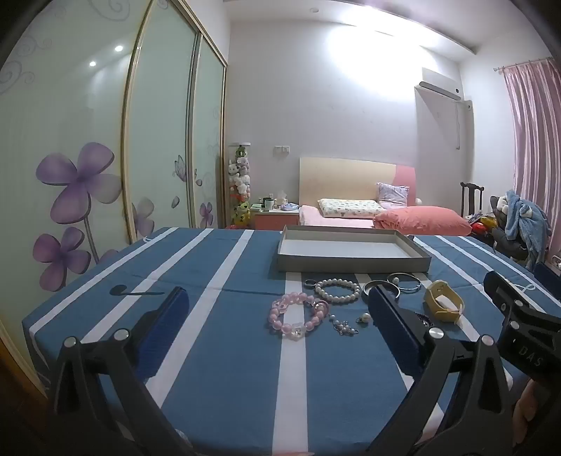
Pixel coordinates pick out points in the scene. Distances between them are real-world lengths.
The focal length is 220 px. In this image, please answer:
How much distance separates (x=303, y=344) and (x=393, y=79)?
307.0 centimetres

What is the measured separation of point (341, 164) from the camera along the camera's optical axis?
7.477 feet

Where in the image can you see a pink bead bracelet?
(298, 316)

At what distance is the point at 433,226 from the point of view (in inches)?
46.97

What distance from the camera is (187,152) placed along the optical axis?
1505 millimetres

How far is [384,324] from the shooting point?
8.4 cm

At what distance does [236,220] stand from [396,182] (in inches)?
75.28

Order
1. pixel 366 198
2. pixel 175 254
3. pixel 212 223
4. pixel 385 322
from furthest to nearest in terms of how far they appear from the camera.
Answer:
pixel 366 198 → pixel 212 223 → pixel 175 254 → pixel 385 322

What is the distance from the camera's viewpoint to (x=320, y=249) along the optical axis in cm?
50.6

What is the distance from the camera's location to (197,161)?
5.540ft

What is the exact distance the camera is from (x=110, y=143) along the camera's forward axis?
664mm

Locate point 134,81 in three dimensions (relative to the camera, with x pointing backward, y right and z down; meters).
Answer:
(-0.711, -0.742, -0.754)

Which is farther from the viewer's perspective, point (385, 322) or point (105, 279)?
point (105, 279)

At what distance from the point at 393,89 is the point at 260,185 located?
2.131 metres

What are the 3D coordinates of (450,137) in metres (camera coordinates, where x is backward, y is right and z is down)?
(-2.123, 2.418, -1.291)

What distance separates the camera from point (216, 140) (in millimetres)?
2114

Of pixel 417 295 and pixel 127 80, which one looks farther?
pixel 127 80

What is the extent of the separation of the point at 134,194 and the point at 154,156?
30.1 centimetres
